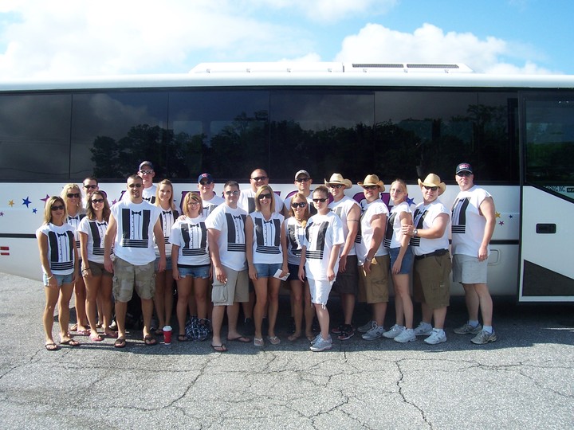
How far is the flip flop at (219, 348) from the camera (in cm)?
583.0
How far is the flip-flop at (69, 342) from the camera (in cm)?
578.2
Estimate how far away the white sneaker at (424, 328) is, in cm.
645.0
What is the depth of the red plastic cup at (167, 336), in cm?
586.7
